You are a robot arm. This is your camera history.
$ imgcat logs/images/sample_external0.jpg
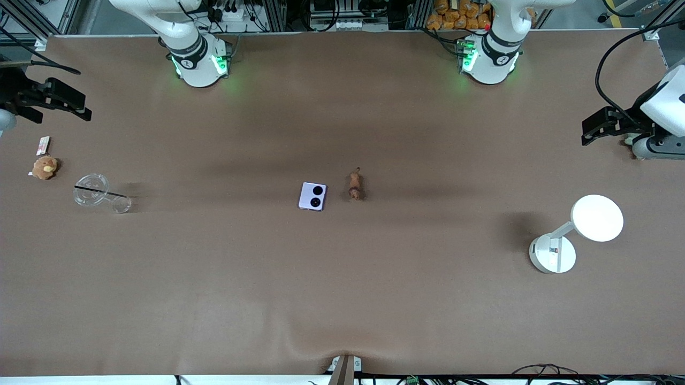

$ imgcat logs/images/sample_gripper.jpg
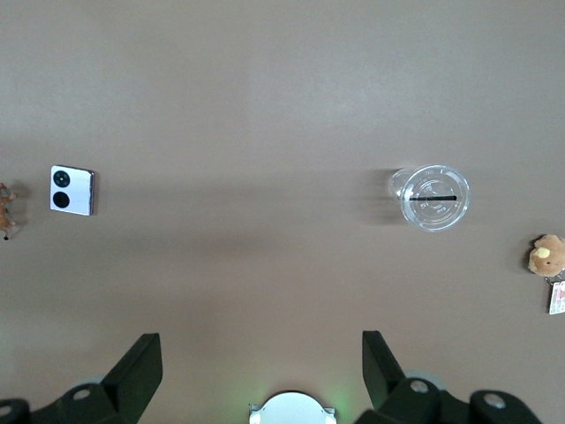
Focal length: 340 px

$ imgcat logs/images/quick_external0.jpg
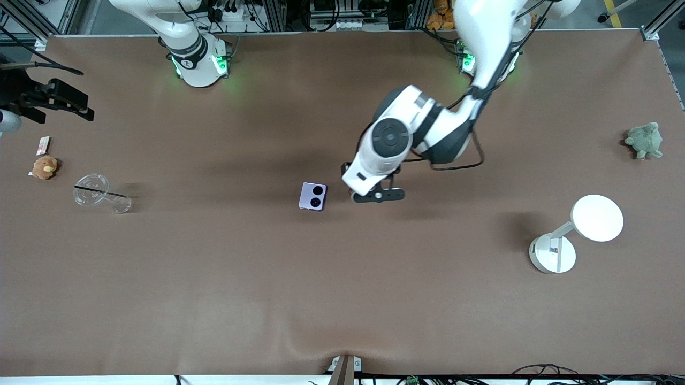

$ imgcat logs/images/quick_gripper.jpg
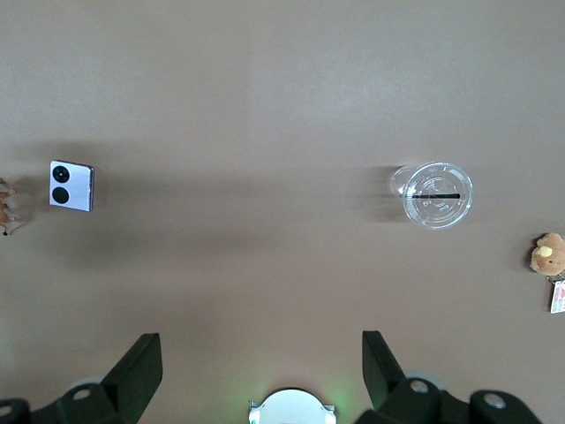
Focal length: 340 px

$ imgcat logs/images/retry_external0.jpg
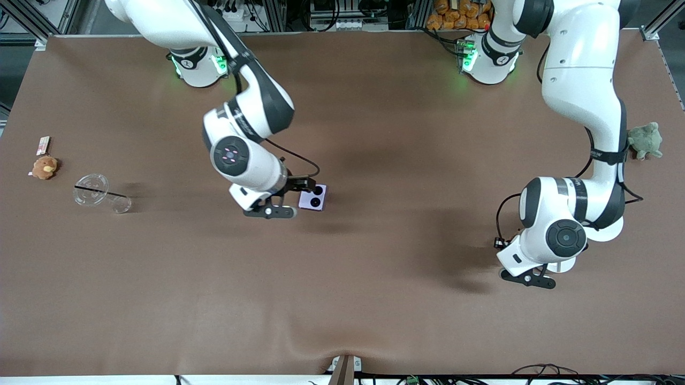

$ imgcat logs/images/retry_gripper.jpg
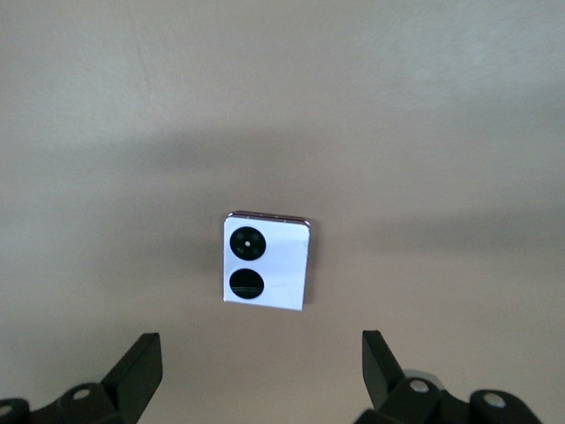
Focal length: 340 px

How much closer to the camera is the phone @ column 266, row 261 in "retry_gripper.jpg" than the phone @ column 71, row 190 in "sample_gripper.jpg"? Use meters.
0.337
